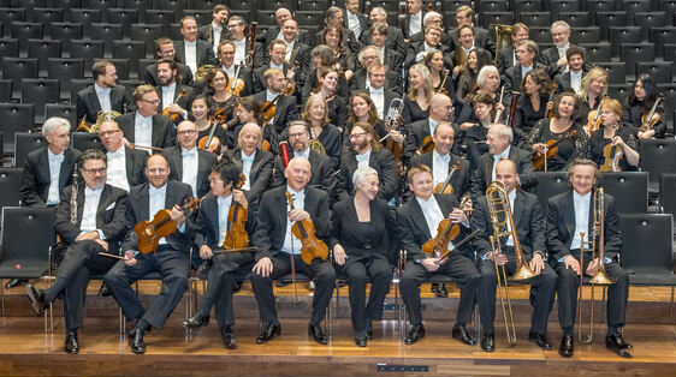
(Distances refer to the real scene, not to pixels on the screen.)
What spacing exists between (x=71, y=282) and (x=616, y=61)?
4943mm

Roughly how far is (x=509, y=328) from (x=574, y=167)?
3.21 feet

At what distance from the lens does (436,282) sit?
17.0ft

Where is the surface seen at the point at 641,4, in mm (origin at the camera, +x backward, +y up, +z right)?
(-8585, 1753, 2885)

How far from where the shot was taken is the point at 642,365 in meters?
4.59

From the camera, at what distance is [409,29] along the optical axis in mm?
7866

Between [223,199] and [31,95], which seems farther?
[31,95]

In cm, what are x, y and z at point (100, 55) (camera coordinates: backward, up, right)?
(-778, 114, -204)

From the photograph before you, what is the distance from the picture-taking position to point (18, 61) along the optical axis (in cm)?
749

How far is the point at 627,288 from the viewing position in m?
4.80

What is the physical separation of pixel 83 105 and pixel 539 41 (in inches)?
151

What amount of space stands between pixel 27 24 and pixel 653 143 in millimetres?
5576

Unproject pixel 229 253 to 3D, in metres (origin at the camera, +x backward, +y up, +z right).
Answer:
(-4.97, -0.36, -0.60)

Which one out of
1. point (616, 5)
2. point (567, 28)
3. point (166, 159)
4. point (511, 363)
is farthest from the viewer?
point (616, 5)

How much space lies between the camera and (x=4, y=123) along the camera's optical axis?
6.62 metres

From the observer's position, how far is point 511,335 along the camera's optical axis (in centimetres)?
495

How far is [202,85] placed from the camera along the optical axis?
6553mm

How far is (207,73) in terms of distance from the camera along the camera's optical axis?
626cm

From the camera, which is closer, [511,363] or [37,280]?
[511,363]

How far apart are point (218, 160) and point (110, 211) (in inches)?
27.7

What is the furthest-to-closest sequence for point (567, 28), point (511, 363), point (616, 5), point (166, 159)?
point (616, 5), point (567, 28), point (166, 159), point (511, 363)

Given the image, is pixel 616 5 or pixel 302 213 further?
pixel 616 5

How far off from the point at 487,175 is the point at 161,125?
2168mm
